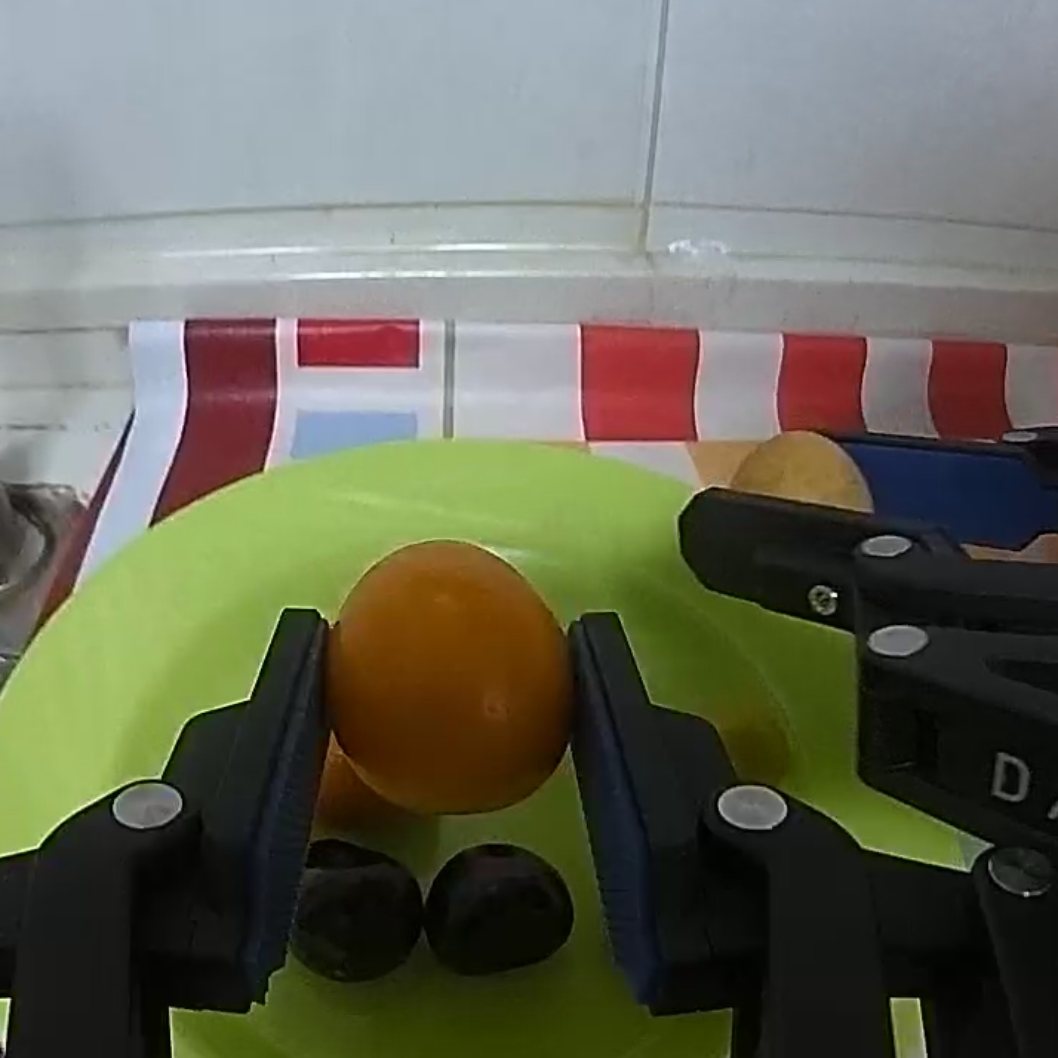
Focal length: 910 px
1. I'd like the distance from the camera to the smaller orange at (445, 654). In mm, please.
100 millimeters
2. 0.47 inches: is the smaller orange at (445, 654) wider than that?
yes
